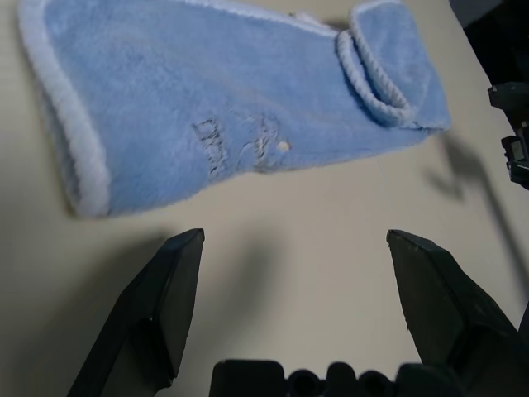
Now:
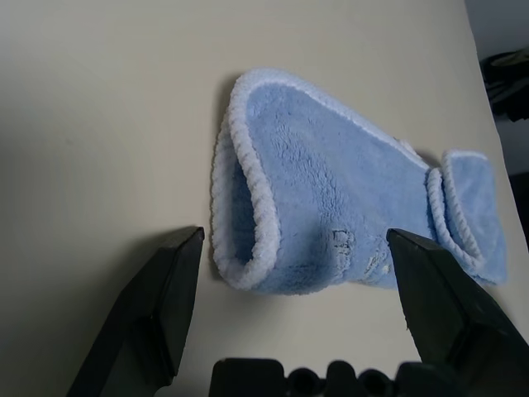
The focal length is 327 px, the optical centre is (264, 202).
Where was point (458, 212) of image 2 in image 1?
[376, 69]
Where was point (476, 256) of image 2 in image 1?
[403, 106]
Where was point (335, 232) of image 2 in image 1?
[197, 126]
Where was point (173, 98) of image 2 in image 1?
out of view
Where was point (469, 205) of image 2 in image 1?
[390, 58]
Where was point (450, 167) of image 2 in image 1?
[357, 24]
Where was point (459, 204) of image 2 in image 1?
[376, 60]
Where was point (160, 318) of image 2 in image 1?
on the gripper
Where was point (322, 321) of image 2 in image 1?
[249, 222]
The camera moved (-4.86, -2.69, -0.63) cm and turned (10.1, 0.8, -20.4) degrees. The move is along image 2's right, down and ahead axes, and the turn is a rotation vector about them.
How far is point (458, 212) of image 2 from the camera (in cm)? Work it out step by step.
In image 1: (376, 69)
Lens distortion: small
Corrected for the turn = (376, 69) rotated by (-10.1, -0.8, 20.4) degrees = (394, 175)
Shift in x = 394 − 458 = -64 px
Pixels from centre = 394 − 264 = 130 px
Depth = (focal length × move right − pixels from centre × move ahead) / shift = (327 × (-4.86) − 130 × (-0.63)) / (-64) = (-1589.22 − (-81.9)) / (-64) = -1507.32 / (-64) = 23.6 cm
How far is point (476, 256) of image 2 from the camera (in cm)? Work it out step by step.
In image 1: (403, 106)
Lens distortion: small
Corrected for the turn = (403, 106) rotated by (-10.1, -0.8, 20.4) degrees = (409, 217)
Shift in x = 409 − 476 = -67 px
Pixels from centre = 409 − 264 = 145 px
Depth = (focal length × move right − pixels from centre × move ahead) / shift = (327 × (-4.86) − 145 × (-0.63)) / (-67) = (-1589.22 − (-91.35)) / (-67) = -1497.87 / (-67) = 22.4 cm
